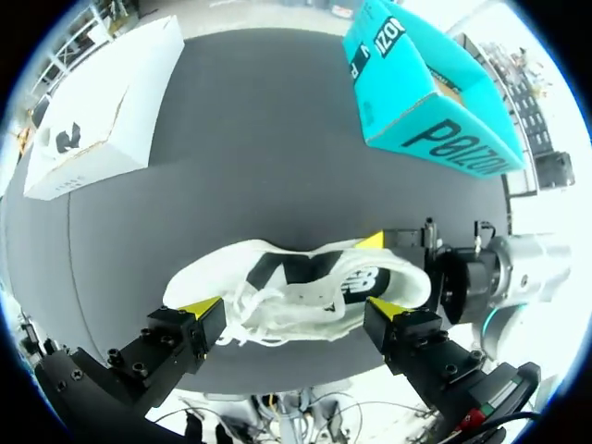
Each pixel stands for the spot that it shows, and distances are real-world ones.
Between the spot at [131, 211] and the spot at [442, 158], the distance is 0.524 m.
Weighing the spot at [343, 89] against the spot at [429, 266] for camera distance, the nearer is the spot at [429, 266].
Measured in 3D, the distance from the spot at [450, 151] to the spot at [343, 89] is 0.209 m.
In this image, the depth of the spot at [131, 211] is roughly 0.209 m.
